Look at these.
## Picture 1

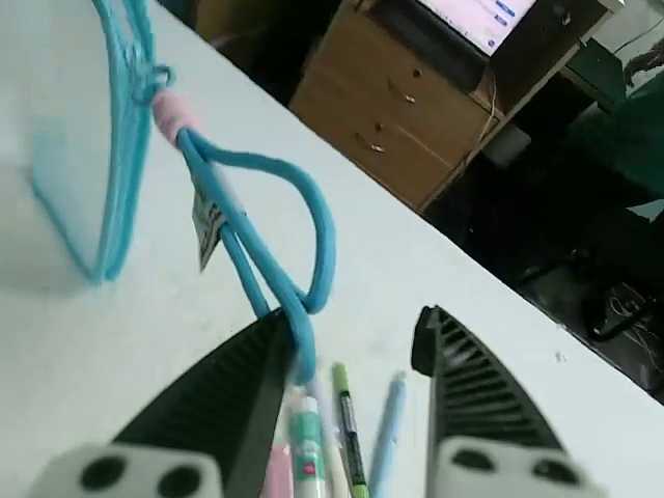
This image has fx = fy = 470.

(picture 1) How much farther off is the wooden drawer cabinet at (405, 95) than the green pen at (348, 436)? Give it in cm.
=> 97.1 centimeters
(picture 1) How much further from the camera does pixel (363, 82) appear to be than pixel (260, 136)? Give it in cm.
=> 82.3 centimeters
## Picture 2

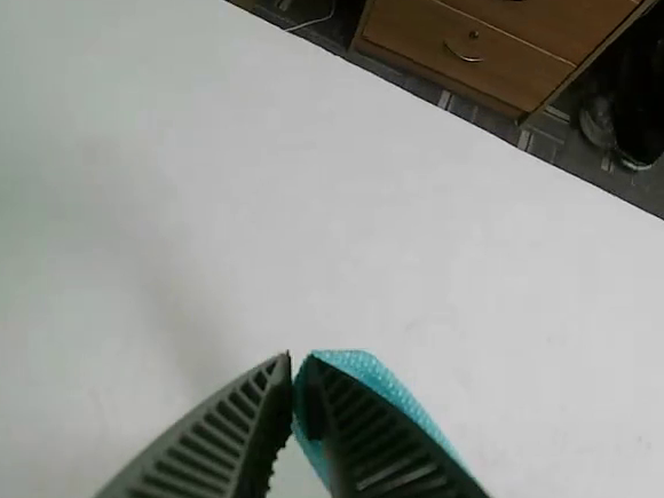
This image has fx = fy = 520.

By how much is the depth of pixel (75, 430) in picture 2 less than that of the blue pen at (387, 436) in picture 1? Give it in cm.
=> 11.9 centimeters
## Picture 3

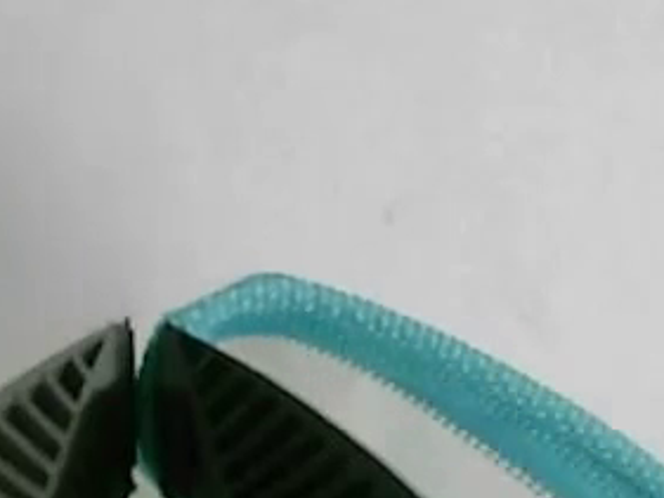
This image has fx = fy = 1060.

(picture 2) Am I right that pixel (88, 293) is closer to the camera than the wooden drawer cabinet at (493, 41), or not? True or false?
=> true
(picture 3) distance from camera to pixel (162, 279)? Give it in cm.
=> 30.1 centimeters
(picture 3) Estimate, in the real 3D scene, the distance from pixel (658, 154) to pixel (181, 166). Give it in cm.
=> 14.9 centimeters
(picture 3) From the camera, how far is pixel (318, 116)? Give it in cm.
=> 32.2 centimeters
